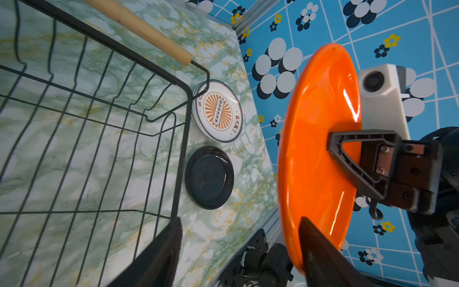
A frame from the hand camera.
Quick one: lateral offset from the jaws to the black plate seen at (209, 175)?
a. right by 7.5 cm b. left by 7.5 cm
Answer: b.
Pick whichever of the orange plate seen at (316, 191) and the dish rack seen at (94, 124) is closer to the fingertips.
a. the dish rack b. the orange plate
Answer: b.
In the direction the fingers point, how far is the black plate seen at (209, 175) ahead of the jaws?
a. 27.1 cm b. 15.1 cm c. 8.4 cm d. 4.7 cm
Answer: a.
